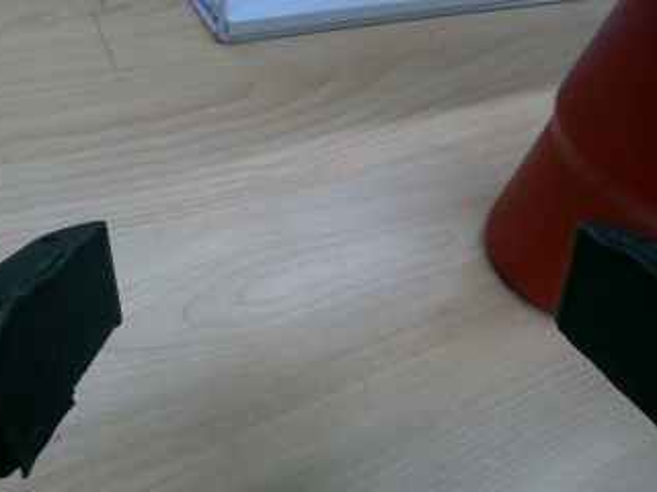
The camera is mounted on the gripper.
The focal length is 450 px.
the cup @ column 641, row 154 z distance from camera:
0.134 meters
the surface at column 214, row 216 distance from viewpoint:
0.195 meters
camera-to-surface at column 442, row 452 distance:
0.155 meters
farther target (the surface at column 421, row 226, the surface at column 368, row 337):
the surface at column 421, row 226
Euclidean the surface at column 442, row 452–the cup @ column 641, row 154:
0.113 meters
